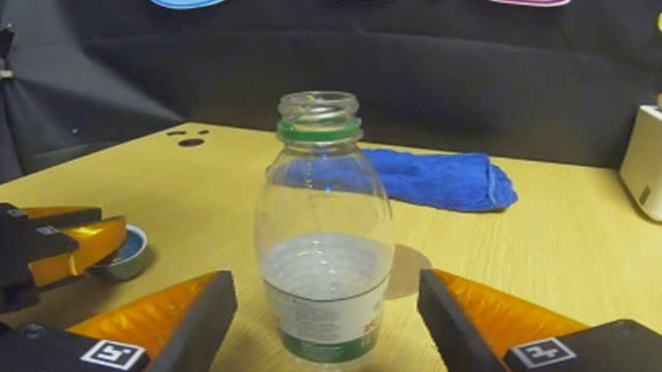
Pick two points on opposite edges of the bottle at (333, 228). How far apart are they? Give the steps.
True size ≈ 6.5 cm
Edges: (254, 228), (392, 228)
Size in pixels = 392 − 254 = 138 px
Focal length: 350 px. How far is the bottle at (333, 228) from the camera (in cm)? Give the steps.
Distance from the camera = focal length × true size ÷ size in pixels = 350 × 6.5 ÷ 138 = 16.5 cm
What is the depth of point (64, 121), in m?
0.645
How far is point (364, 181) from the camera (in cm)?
15.4
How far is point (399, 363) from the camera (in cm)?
21.7
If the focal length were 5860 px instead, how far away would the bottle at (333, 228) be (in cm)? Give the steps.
Distance from the camera = focal length × true size ÷ size in pixels = 5860 × 6.5 ÷ 138 = 276.0 cm
